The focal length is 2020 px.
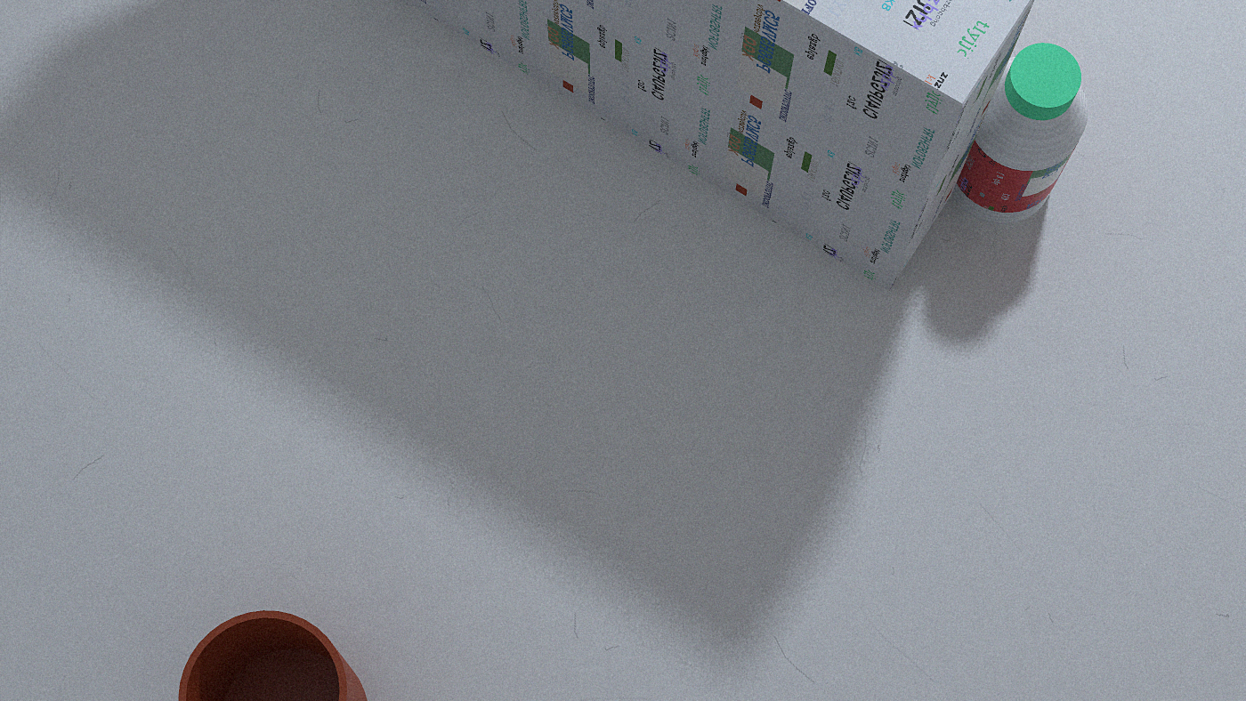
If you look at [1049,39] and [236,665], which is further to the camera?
[1049,39]

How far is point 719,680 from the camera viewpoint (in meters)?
0.880

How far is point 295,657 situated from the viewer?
0.878 meters

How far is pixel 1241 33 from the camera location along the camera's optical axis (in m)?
0.978

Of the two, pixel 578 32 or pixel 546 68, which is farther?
pixel 546 68

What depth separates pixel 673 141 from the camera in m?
0.933

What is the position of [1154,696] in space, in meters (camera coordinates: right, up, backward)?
(0.231, -0.151, -0.880)

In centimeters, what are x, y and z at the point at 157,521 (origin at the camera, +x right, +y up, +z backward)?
(-20.7, -7.6, -90.0)

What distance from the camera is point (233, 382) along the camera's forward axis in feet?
3.018

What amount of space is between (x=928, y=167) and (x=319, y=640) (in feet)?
1.005

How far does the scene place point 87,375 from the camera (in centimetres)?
92.0

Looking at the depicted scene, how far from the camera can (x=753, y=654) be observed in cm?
88.4

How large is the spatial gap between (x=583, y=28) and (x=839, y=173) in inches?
5.11

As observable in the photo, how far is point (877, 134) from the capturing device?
0.804 m

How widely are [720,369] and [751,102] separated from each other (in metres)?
0.137

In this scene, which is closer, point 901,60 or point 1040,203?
point 901,60

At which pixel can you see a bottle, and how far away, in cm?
(1024, 136), 86.7 cm

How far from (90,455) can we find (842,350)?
0.344 m
